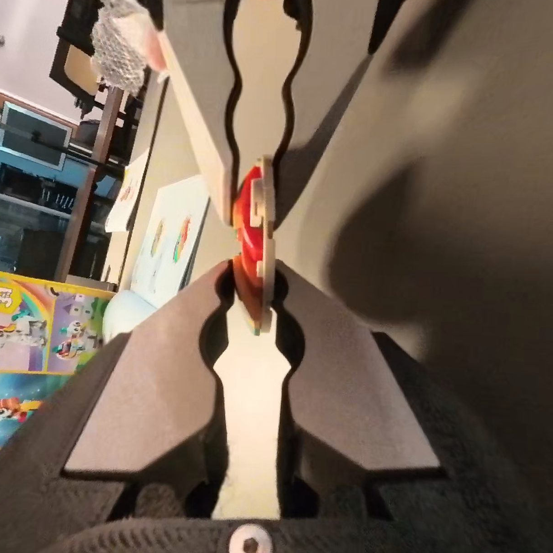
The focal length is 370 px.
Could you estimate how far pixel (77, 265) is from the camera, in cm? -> about 221.5 cm
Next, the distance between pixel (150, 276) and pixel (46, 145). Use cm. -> about 198.1 cm
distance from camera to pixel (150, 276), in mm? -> about 367 mm
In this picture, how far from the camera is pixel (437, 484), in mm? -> about 62 mm
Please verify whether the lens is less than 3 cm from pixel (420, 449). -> no
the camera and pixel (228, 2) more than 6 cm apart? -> yes
